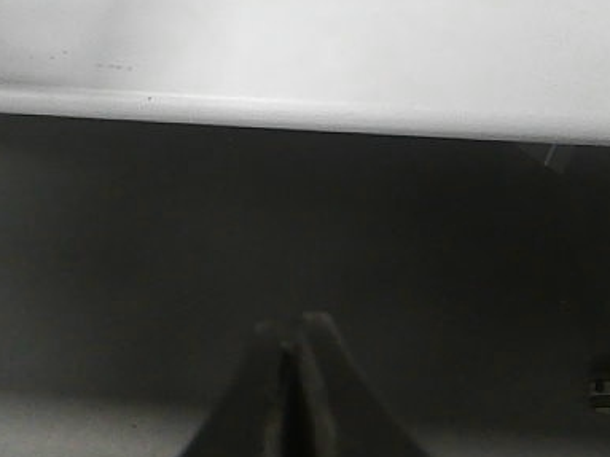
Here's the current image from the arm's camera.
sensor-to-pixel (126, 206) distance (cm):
118.0
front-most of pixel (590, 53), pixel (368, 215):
pixel (590, 53)
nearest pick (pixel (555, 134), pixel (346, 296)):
pixel (555, 134)
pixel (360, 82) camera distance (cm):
44.1
